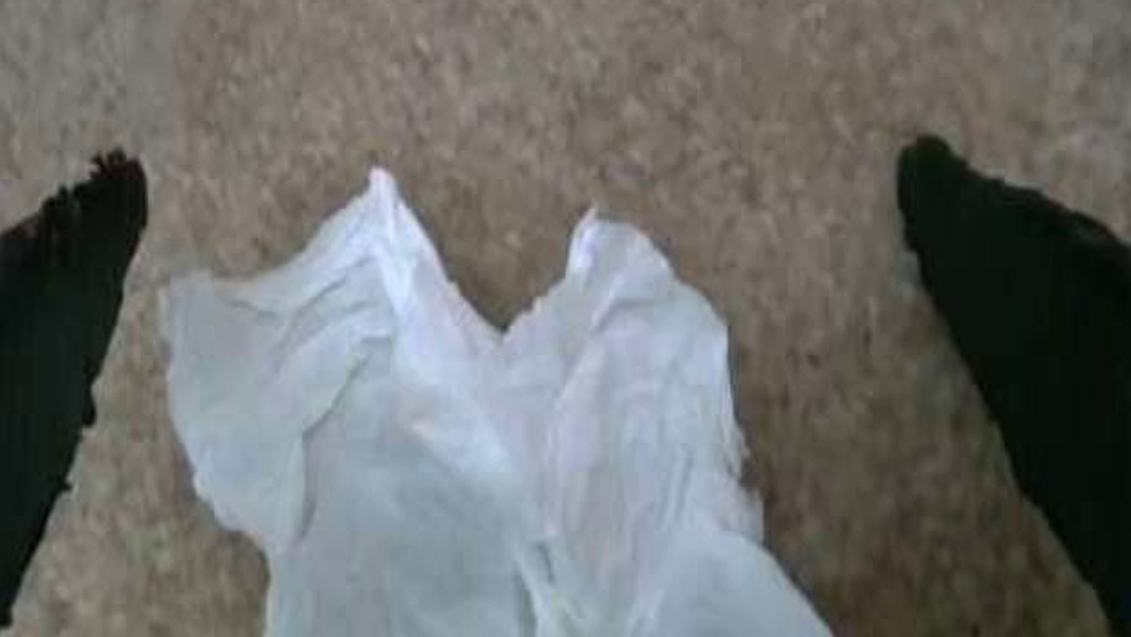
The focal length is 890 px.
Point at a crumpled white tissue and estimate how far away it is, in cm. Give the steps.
Location: (506, 507)
Edges: (269, 582), (744, 439)
Size in pixels = √((744 - 269)² + (582 - 439)²) = 496 px
Physical size ≈ 6.7 cm
Depth = focal length × physical size / size in pixels = 890 × 6.7 / 496 = 12.0 cm
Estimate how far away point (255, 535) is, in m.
0.13
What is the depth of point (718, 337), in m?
0.12
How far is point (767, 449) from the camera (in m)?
0.12
